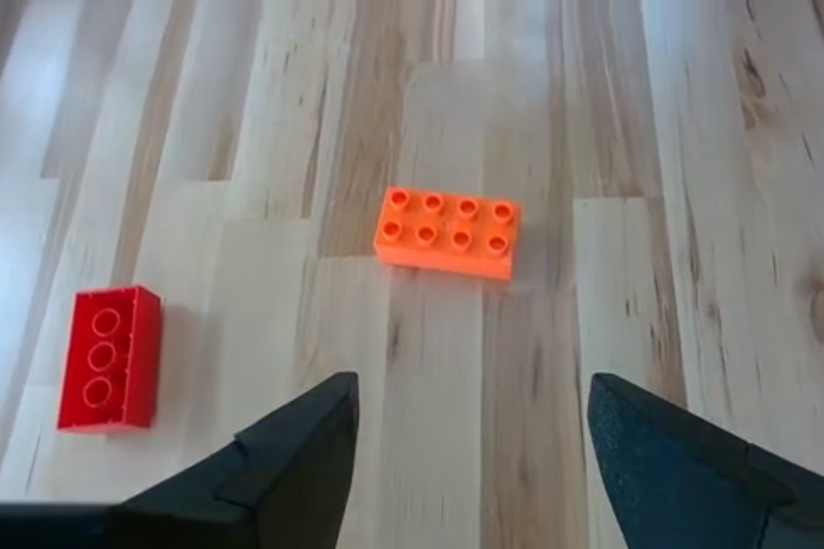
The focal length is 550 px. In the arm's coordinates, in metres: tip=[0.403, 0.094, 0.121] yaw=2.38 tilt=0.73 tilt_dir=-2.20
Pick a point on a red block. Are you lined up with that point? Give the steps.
Red block: at (110, 356)
Where the gripper would land if it went straight down: (496, 463)
Offset right in the picture ≈ -0.173 m
Offset up in the picture ≈ 0.048 m
Picture right, in the arm's axes = (cos(yaw), sin(yaw)) = (cos(2.38), sin(2.38)) = (-0.724, 0.690)
Picture up, in the arm's axes = (-sin(yaw), cos(yaw)) = (-0.690, -0.724)
Move = offset right × picture right + offset up × picture up = -0.173 × (-0.724, 0.690) + 0.048 × (-0.690, -0.724) = (0.092, -0.154) m
Target = tip + move = (0.403, 0.094) + (0.092, -0.154) = (0.495, -0.060) m
Distance to move = √(0.092² + (-0.154)²) = 0.179 m
Lined up (within 0.02 m)? 0.179 ≥ 0.02, so no
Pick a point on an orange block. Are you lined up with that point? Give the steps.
Orange block: at (447, 233)
Where the gripper would land if it went straight down: (496, 463)
Offset right in the picture ≈ -0.017 m
Offset up in the picture ≈ 0.099 m
Picture right, in the arm's axes = (cos(yaw), sin(yaw)) = (cos(2.38), sin(2.38)) = (-0.724, 0.690)
Picture up, in the arm's axes = (-sin(yaw), cos(yaw)) = (-0.690, -0.724)
Move = offset right × picture right + offset up × picture up = -0.017 × (-0.724, 0.690) + 0.099 × (-0.690, -0.724) = (-0.056, -0.083) m
Target = tip + move = (0.403, 0.094) + (-0.056, -0.083) = (0.347, 0.011) m
Distance to move = √((-0.056)² + (-0.083)²) = 0.100 m
Lined up (within 0.02 m)? 0.100 ≥ 0.02, so no
